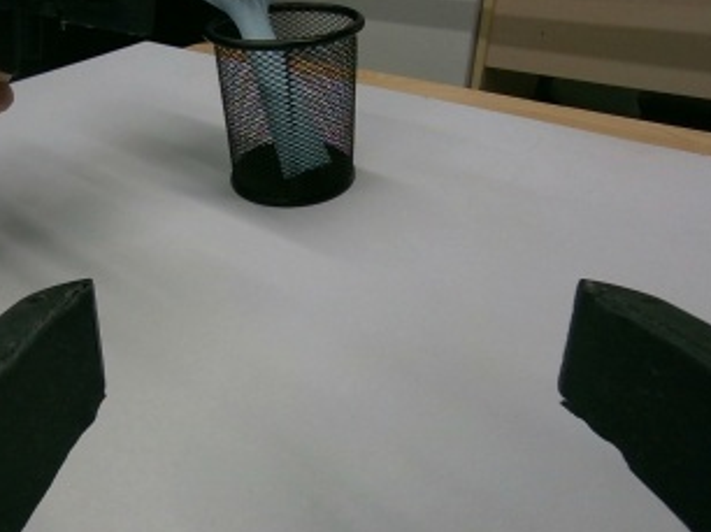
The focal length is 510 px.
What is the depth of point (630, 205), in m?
0.289
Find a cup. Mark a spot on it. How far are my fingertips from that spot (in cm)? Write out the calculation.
Where the fingertips would meet: at (325, 295), depth ≈ 11.2 cm
Cup: at (291, 105), depth ≈ 27.3 cm
Ahead = object depth − fingertip depth = 27.3 − 11.2 = 16.1 cm
Right of the fingertips ≈ -0.5 cm
Down from the fingertips ≈ -9.3 cm
Distance = √(ahead² + right² + down²) = √(16.1² + (-0.5)² + (-9.3)²) = 18.6 cm
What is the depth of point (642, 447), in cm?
7.4
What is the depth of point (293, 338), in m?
0.224
